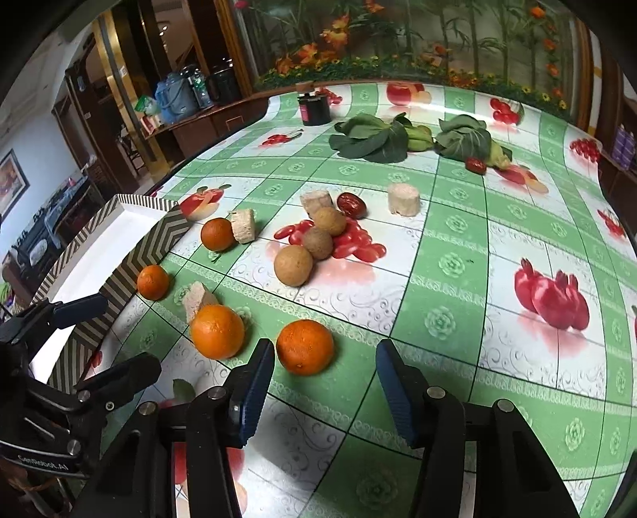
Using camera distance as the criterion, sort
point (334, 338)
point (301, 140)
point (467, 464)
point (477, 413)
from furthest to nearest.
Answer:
1. point (301, 140)
2. point (334, 338)
3. point (467, 464)
4. point (477, 413)

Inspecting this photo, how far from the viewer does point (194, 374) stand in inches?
5.57

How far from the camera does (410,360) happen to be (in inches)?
5.11

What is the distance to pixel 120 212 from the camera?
0.31 metres

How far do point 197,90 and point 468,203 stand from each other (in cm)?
174.9

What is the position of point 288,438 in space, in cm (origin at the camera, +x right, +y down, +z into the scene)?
(-1.7, 8.3, 11.2)

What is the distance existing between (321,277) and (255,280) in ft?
0.17

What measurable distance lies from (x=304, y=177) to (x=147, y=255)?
19.4 centimetres

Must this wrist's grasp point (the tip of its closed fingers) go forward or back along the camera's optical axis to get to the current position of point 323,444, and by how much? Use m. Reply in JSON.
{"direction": "back", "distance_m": 0.021}

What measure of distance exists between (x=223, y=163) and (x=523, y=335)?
445 mm

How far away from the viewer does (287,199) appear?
0.24 m

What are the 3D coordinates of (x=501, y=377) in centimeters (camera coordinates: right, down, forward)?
(10.7, 5.6, 10.9)

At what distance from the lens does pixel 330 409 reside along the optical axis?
12.0 cm

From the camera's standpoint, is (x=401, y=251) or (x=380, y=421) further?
(x=401, y=251)

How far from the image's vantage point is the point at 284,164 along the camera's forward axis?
0.973 feet

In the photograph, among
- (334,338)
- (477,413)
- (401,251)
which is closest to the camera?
(477,413)

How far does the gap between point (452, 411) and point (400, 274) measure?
113 millimetres

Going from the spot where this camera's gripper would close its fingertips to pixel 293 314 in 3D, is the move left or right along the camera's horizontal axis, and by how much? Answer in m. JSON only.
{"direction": "left", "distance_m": 0.019}

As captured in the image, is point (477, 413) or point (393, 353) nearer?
point (477, 413)

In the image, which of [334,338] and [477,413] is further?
[334,338]

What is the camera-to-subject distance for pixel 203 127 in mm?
1141

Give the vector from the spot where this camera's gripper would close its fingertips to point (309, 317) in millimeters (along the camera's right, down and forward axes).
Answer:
(-8, -15, 28)

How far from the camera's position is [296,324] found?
0.424 ft

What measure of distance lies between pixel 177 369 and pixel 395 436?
0.15 metres

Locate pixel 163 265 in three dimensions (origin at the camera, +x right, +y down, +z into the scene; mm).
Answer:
(-166, -19, 221)

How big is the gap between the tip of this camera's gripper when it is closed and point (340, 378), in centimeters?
1.9

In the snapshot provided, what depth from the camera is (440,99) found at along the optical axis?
322 millimetres
